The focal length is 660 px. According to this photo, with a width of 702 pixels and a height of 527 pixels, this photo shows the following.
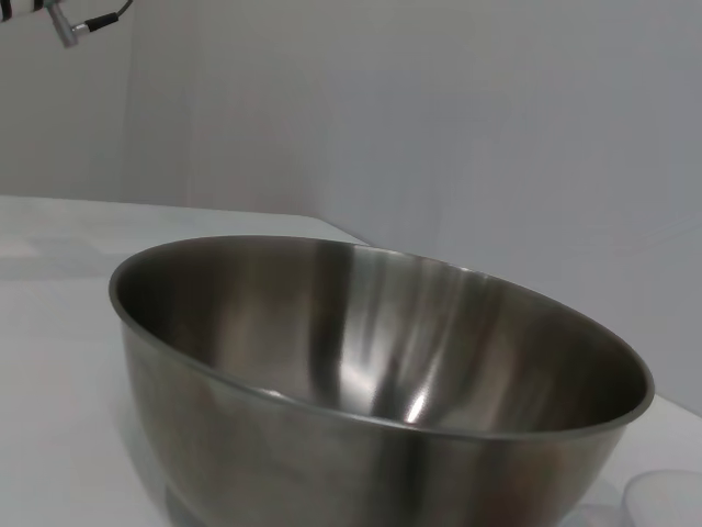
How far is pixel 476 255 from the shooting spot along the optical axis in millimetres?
688

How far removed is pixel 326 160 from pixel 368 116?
0.111 meters

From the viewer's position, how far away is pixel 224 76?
125.0 centimetres

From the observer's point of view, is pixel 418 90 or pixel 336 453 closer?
pixel 336 453

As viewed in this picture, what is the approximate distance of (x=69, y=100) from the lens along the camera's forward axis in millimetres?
1713

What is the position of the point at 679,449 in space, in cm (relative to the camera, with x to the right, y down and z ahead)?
(20.8, 11.9, 43.4)

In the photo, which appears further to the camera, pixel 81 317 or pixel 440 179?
pixel 440 179

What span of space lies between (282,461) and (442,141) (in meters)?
0.582

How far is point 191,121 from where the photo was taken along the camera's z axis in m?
1.393

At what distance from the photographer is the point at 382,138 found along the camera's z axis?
83.0cm

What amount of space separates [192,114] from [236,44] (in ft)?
0.777

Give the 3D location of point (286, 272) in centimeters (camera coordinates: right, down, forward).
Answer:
(-4.1, 0.4, 38.0)

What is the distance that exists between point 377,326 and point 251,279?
80mm

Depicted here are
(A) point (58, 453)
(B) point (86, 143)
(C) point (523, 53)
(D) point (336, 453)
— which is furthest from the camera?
(B) point (86, 143)

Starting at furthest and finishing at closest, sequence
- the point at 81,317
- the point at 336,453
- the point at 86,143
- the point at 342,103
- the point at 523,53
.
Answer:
the point at 86,143
the point at 342,103
the point at 523,53
the point at 81,317
the point at 336,453

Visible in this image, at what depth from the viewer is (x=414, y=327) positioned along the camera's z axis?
389mm

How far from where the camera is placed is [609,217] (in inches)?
22.08

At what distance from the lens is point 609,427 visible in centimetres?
21.5

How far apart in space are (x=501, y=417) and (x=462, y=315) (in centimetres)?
6.3

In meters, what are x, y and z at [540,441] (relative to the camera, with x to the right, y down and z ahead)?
(0.054, 0.052, 0.197)

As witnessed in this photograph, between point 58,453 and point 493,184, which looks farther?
point 493,184

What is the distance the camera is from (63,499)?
0.273 m

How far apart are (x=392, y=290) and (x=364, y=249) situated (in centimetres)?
2.9
